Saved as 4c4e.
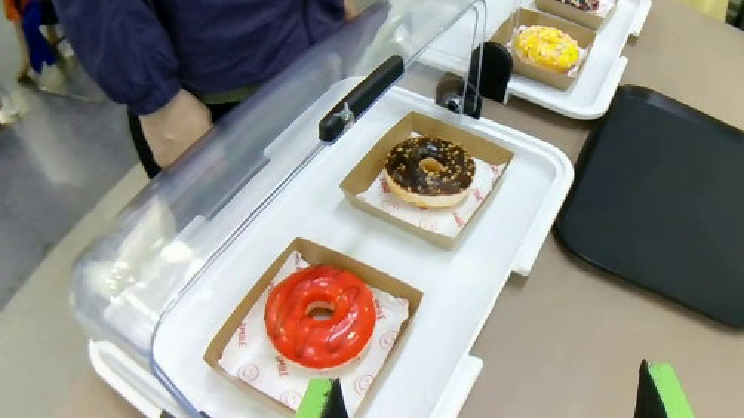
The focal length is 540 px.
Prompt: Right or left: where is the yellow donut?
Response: Right

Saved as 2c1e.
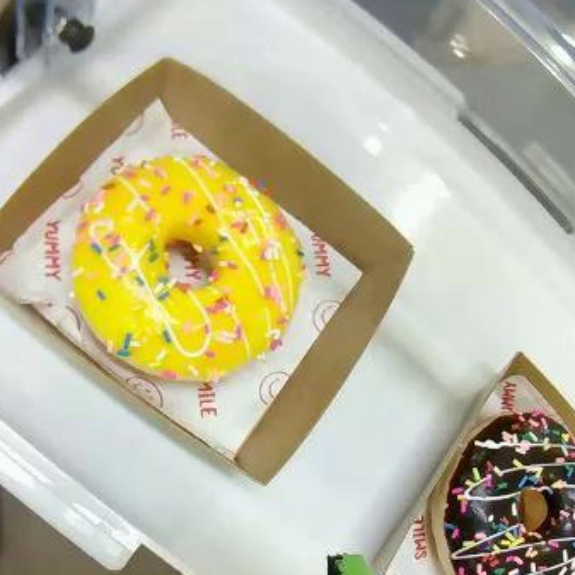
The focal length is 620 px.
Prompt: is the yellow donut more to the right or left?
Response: Left

